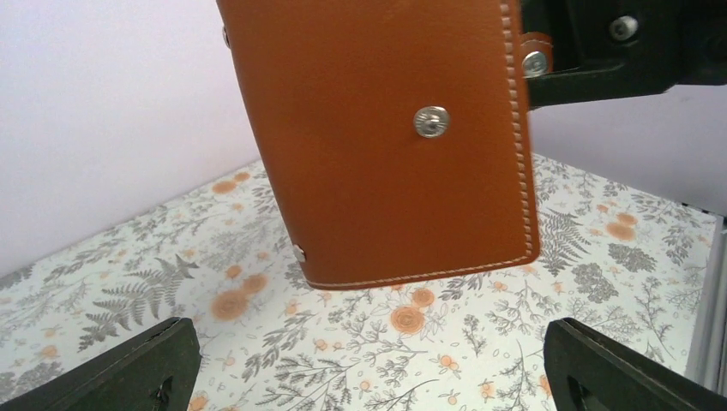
### Estimate the camera's range to the surface at [422, 391].
I'd estimate 0.378 meters.

### Which is at less depth: the surface at [7, 177] or the surface at [66, 389]?
Going with the surface at [66, 389].

### Tell me the distance between the camera and the surface at [560, 181].
Approximately 0.684 meters.

### depth from camera for the surface at [139, 106]
0.532 meters, roughly.

### So how far away from us is the surface at [555, 206] in this picture?
Close to 0.624 meters.

### What's the distance from my viewpoint to the surface at [320, 236]?
About 0.126 meters.

